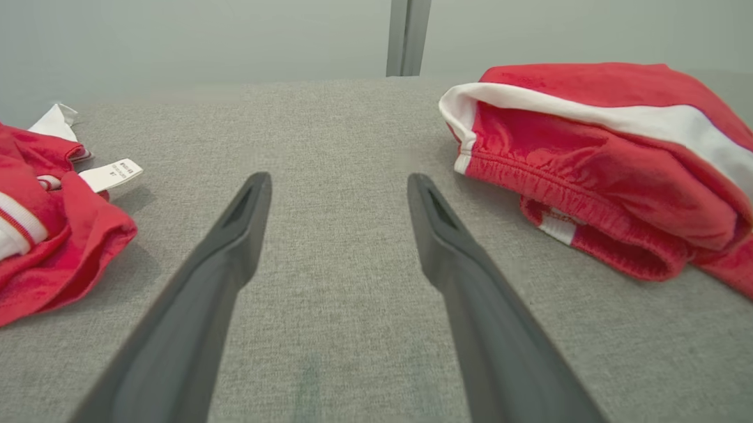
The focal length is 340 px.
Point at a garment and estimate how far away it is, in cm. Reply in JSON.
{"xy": [608, 155], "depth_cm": 17.0}
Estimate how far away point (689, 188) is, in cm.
15.2
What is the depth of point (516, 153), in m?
0.207
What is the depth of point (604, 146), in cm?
17.1
